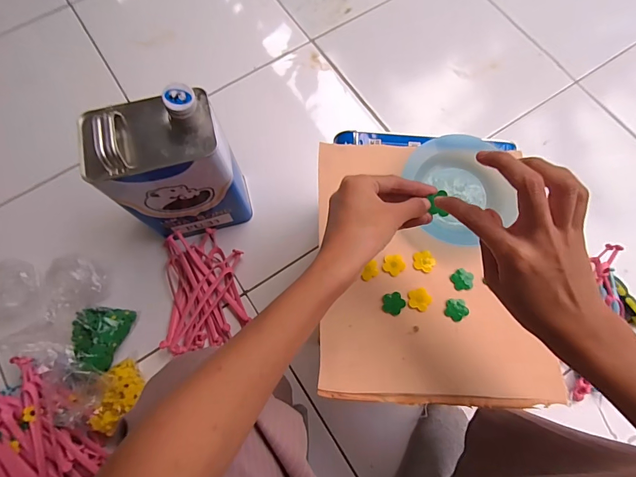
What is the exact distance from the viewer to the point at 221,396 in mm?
226

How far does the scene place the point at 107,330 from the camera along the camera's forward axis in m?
0.575

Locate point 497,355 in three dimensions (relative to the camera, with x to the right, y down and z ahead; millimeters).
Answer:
(178, 115, 366)

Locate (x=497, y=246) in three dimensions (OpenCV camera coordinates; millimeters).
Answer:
(125, 5, 257)

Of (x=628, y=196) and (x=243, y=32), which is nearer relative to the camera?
(x=628, y=196)

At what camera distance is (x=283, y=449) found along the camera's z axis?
0.979ft

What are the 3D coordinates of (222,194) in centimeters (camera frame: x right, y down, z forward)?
(-14.3, -6.6, 55.3)

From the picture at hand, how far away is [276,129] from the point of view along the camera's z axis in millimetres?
697

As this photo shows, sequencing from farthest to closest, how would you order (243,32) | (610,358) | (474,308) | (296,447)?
(243,32)
(474,308)
(296,447)
(610,358)

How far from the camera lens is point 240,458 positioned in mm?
276

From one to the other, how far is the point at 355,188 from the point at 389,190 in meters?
0.042

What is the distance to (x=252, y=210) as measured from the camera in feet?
2.226

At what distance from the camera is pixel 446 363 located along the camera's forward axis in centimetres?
36.6

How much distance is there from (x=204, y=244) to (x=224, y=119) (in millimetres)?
227

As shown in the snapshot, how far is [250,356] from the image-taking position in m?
0.236

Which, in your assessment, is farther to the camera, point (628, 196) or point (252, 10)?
point (252, 10)

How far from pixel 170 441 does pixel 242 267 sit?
1.466 ft

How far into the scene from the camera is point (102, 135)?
441 millimetres

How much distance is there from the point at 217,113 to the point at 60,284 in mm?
396

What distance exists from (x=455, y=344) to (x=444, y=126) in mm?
491

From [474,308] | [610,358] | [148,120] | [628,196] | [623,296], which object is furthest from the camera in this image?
[628,196]

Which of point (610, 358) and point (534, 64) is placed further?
point (534, 64)

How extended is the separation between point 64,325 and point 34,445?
6.67 inches
